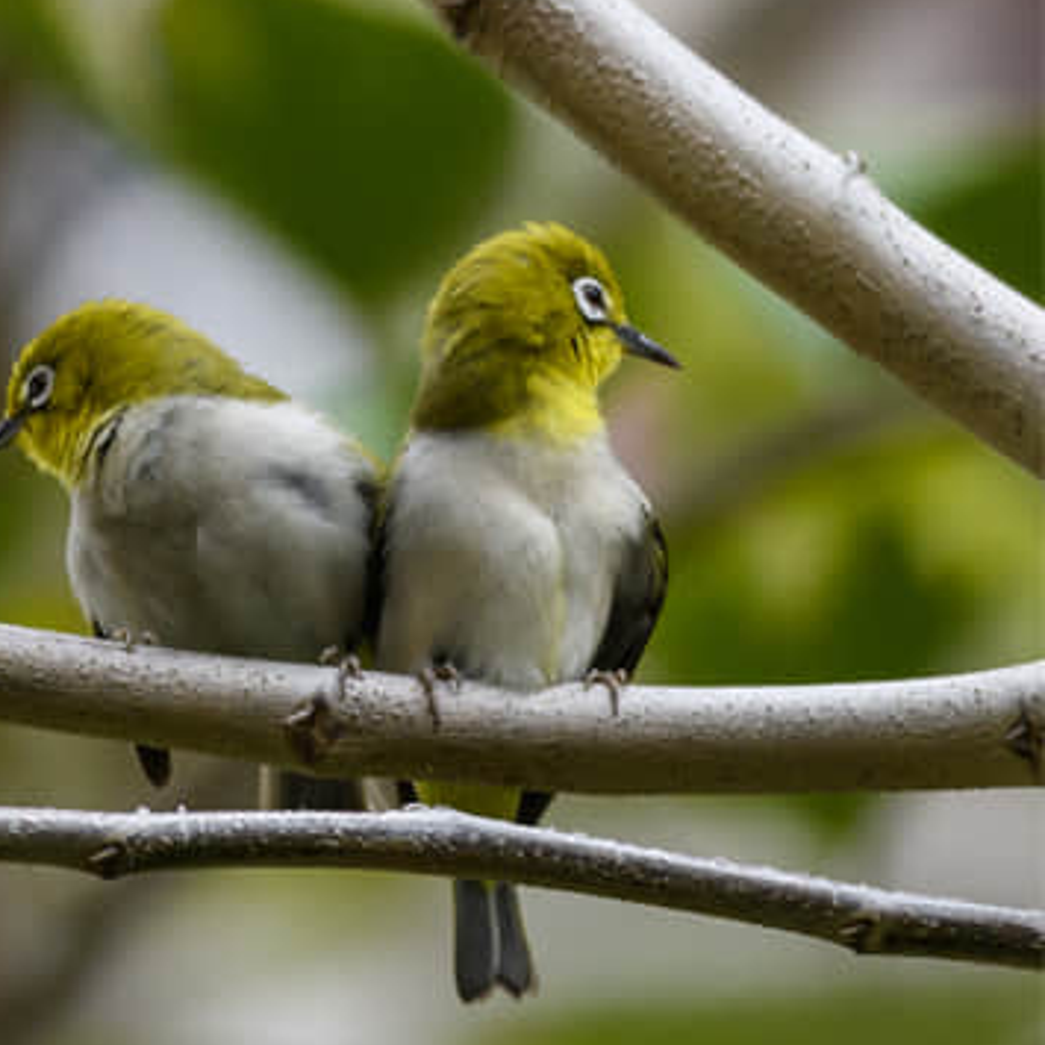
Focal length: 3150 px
Give me the difference in range between the point at column 310, row 234 and the bird at pixel column 516, row 525, the first being farther. Round it. 11 cm.
What's the camera's distance to the point at column 181, row 25? Round it. 52 cm.
So how far is the point at column 310, row 234 from the bird at pixel column 516, row 525? Round it. 13 cm.
Say the depth of the point at column 1040, row 569. Round it. 62 cm.
Estimate, in the real 3D scene, the distance from the point at column 737, row 372 to the point at column 181, row 25. Round it. 14 cm.
